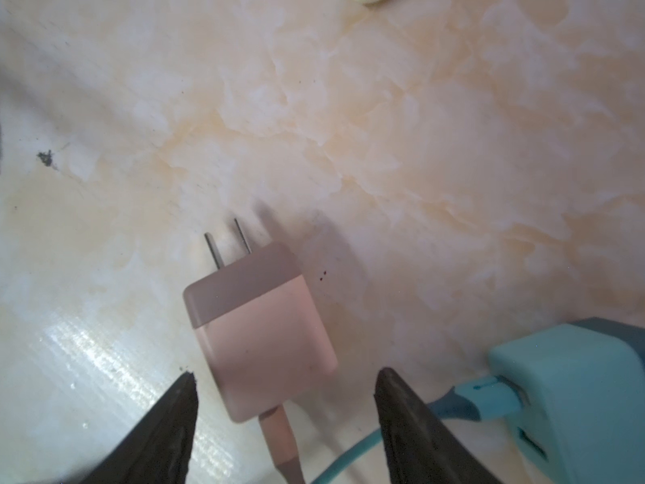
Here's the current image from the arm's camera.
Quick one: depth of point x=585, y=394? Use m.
Roughly 0.100 meters
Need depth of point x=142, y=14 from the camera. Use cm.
Roughly 11.3 centimeters
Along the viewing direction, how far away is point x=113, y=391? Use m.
Roughly 0.108 meters
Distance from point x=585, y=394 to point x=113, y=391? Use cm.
Roughly 17.3 centimeters
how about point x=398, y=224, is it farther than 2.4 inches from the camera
Yes
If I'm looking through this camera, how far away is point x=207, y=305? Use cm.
Roughly 8.8 centimeters
